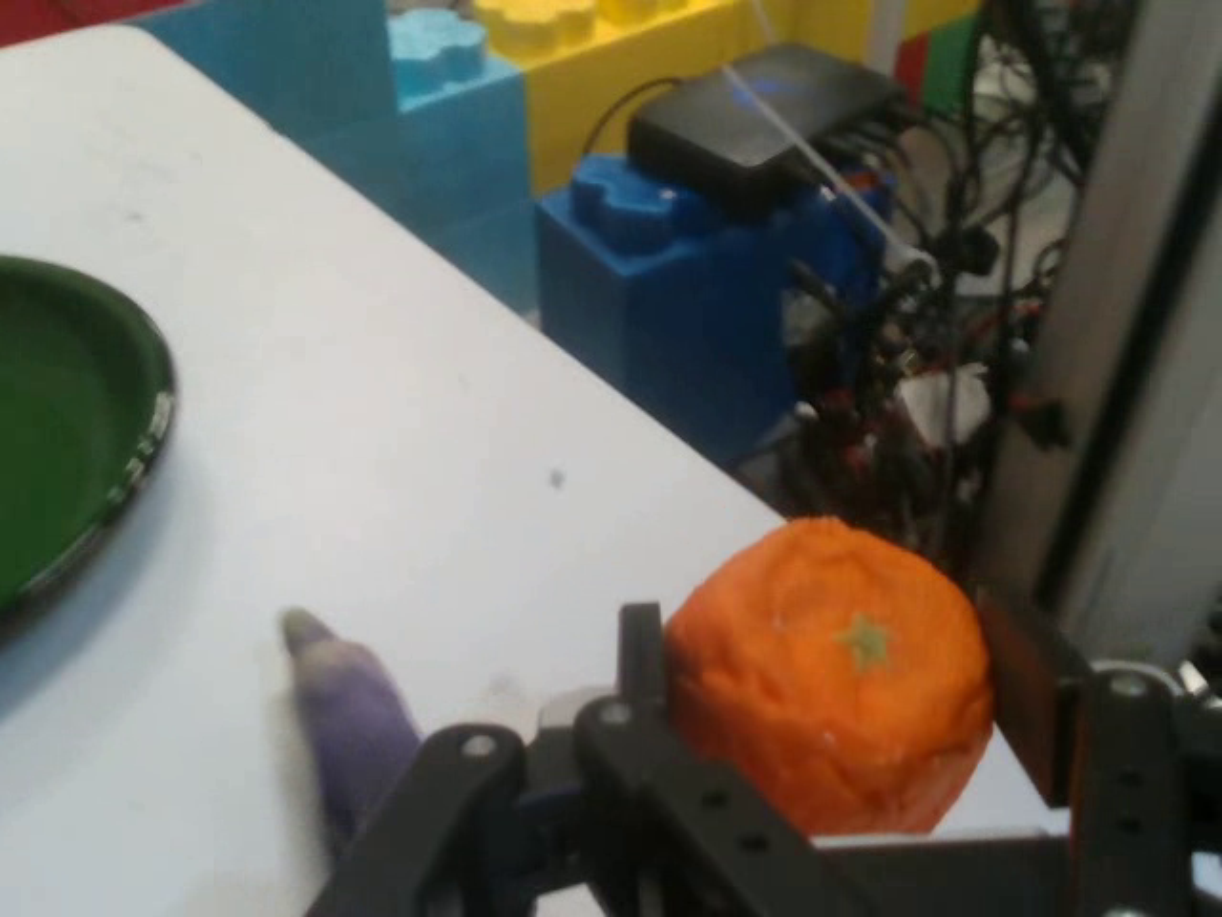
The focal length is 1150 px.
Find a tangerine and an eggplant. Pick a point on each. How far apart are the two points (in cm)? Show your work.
Tangerine: at (835, 669), depth ≈ 15.9 cm
Eggplant: at (350, 717), depth ≈ 27.7 cm
Offset across the image ≈ 9.9 cm
Depth offset = 27.7 - 15.9 = 11.8 cm
Distance = sqrt(offset across the image^2 + depth offset^2) = sqrt(9.9^2 + 11.8^2) = 15.4 cm
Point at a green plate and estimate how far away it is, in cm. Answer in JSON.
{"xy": [75, 440], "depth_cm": 39.4}
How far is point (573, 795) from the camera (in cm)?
13.2
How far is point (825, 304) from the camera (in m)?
0.73
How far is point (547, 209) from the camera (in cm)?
102.8
